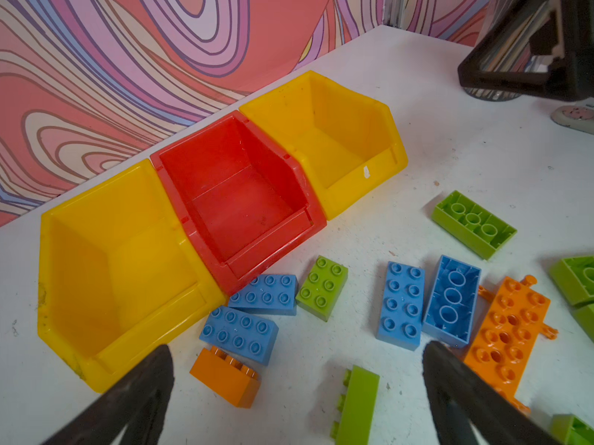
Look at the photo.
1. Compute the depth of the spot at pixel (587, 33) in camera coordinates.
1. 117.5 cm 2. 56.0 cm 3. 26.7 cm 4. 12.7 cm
4
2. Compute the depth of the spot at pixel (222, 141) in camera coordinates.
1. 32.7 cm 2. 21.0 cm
1
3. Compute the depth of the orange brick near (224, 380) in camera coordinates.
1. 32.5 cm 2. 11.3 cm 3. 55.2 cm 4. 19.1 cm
4
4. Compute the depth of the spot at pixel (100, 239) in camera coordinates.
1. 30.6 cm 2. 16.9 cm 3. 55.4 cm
1
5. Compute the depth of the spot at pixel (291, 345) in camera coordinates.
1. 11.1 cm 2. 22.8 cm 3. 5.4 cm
2
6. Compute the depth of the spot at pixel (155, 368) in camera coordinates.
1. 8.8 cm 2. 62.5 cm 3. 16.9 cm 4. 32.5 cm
1
